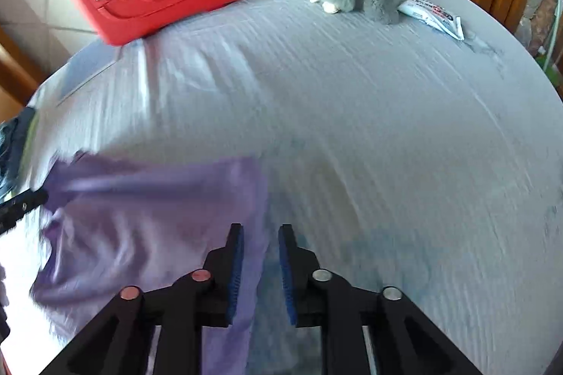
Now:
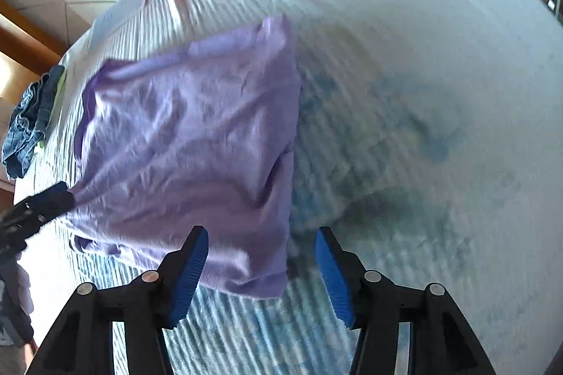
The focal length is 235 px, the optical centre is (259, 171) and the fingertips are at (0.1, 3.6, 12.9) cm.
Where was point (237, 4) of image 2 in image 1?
[210, 96]
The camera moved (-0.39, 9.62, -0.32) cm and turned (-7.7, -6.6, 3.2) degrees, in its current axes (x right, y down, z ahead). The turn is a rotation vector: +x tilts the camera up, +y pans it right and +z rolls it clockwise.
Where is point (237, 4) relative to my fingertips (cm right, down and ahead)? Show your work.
Same point in image 1: (210, 96)
Lens distortion: too large to triangulate
Depth ~ 23.5 cm
Right of the camera ~ -2.8 cm
Down from the camera ~ -20.7 cm
From the fingertips = (right, down, depth) - fingertips = (-2.8, -20.7, 23.5) - (0.1, 3.6, 12.9) = (-2.9, -24.3, 10.6) cm
Between the fingers? no
